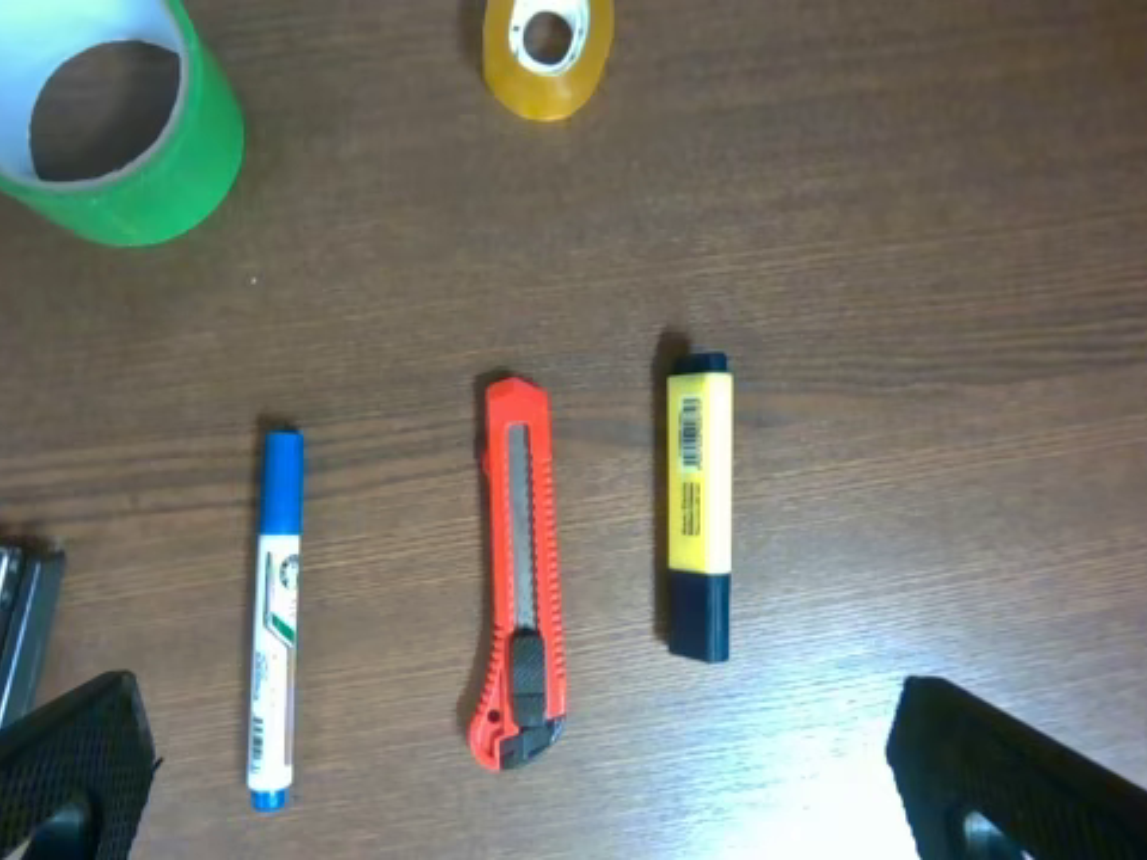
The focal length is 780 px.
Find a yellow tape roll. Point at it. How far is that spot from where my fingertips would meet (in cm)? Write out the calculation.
Where the fingertips would meet: pixel (524, 712), depth ≈ 9.5 cm
Yellow tape roll: pixel (541, 87), depth ≈ 30.1 cm
Ahead = object depth − fingertip depth = 30.1 − 9.5 = 20.6 cm
Right of the fingertips ≈ 0.6 cm
Down from the fingertips ≈ -16.8 cm
Straight-line distance = √(ahead² + right² + down²) = √(20.6² + 0.6² + (-16.8)²) = 26.6 cm
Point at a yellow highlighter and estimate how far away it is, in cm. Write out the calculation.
Position in the image: (701, 385)
Opposite edges: (700, 354), (700, 660)
Span in the image = 660 − 354 = 306 px
Real span ≈ 11.6 cm
Depth = focal length × real span / span in the image = 780 × 11.6 / 306 = 29.6 cm
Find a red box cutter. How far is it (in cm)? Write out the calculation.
Position in the image: (519, 715)
Opposite edges: (515, 766), (534, 384)
Span in the image = √((534 − 515)² + (766 − 384)²) = 382 px
Real span ≈ 14.5 cm
Depth = focal length × real span / span in the image = 780 × 14.5 / 382 = 29.6 cm
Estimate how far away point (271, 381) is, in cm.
30.2
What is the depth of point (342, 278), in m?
0.307
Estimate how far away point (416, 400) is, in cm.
30.6
